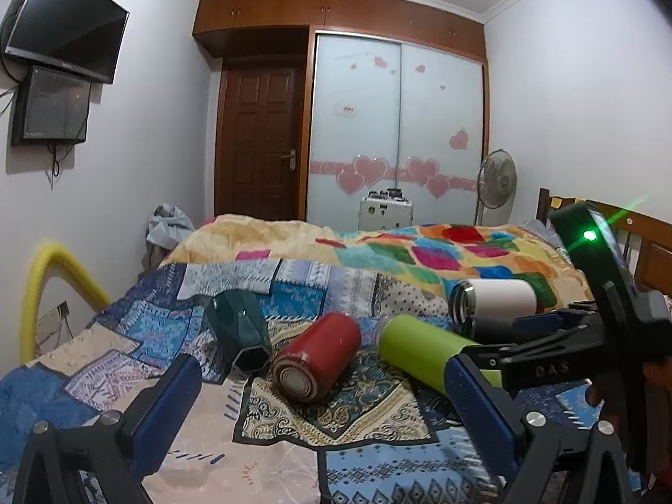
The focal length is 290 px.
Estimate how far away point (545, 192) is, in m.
1.378
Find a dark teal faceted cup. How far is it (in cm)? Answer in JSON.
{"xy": [238, 330], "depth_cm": 30.1}
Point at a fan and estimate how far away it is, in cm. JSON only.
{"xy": [495, 181], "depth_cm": 163.7}
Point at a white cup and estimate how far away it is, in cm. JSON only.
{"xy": [493, 299], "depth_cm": 36.9}
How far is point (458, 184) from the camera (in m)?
2.151
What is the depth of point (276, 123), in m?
2.523
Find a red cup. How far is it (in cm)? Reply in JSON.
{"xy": [316, 358], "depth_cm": 25.6}
